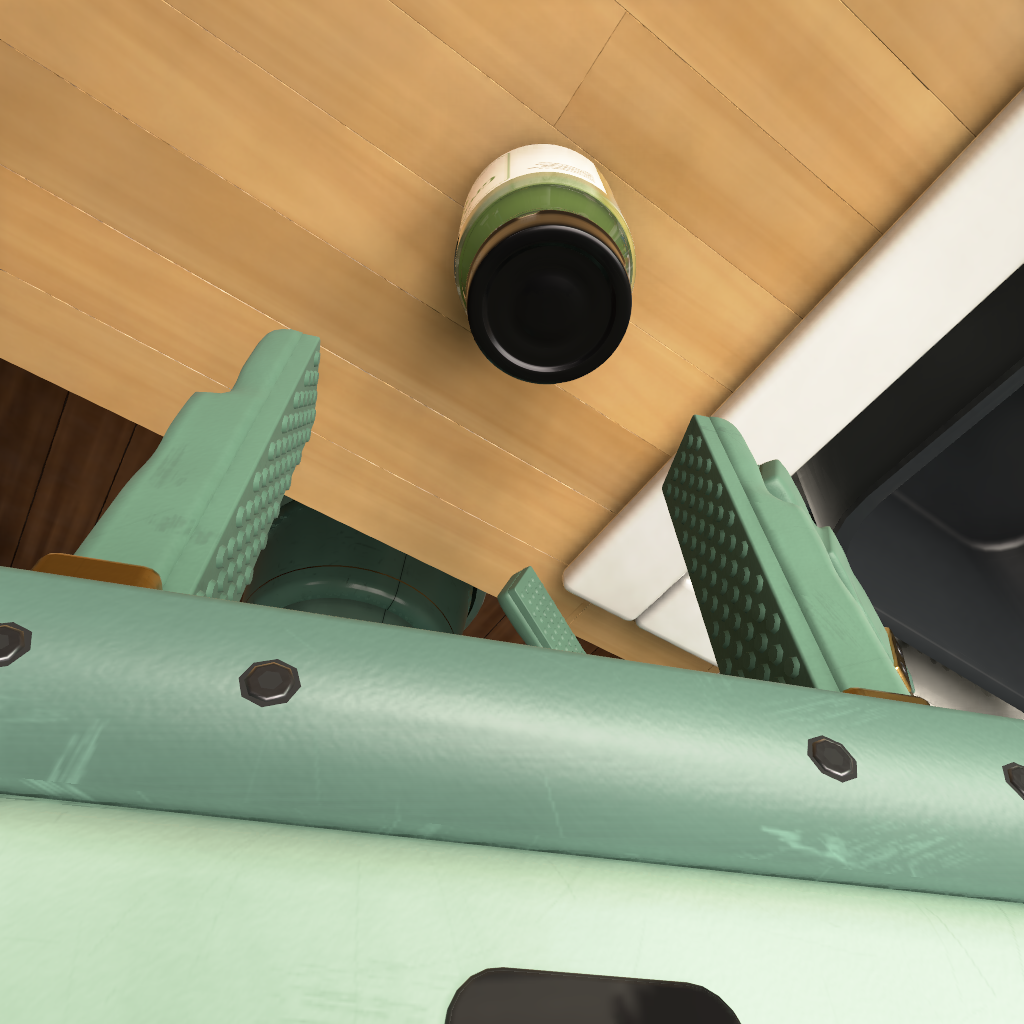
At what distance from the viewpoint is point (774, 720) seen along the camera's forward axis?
2.68 inches

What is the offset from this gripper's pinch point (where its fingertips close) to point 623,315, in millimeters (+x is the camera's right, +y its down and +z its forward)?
(35, -38, 61)

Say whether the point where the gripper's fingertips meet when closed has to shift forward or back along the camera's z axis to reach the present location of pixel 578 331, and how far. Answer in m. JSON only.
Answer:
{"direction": "forward", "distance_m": 0.066}

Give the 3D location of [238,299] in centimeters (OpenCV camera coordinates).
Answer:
(-11.5, -8.9, 30.1)

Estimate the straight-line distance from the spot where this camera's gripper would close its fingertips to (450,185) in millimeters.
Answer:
163

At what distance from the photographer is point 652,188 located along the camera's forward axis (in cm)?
27.5

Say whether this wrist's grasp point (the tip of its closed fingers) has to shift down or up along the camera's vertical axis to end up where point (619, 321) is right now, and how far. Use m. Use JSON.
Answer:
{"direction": "up", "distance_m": 0.037}

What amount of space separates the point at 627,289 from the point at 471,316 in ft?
0.151

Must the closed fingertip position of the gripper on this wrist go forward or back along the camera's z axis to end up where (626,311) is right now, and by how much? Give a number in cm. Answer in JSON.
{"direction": "forward", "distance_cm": 6.0}

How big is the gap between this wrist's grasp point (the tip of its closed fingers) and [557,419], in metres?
0.187

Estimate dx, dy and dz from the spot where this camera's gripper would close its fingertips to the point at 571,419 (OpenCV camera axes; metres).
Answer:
(0.030, -0.023, 0.184)

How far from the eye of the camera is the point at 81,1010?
38 millimetres

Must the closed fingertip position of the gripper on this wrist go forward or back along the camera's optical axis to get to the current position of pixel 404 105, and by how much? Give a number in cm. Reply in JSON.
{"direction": "forward", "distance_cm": 10.7}

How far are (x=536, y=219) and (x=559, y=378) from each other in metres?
0.047

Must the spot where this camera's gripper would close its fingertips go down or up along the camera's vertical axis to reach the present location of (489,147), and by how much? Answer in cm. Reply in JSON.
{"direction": "up", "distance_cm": 11.5}

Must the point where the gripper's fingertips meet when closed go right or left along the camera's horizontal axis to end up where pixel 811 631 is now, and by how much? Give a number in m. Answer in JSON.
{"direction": "right", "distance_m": 0.044}

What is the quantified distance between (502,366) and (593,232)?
0.047 metres

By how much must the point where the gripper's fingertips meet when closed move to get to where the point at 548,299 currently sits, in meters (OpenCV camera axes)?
(0.012, -0.042, 0.058)

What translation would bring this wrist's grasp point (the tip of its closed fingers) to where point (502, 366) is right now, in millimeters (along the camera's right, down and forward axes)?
(-1, -25, 71)

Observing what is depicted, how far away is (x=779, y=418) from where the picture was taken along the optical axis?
317 millimetres
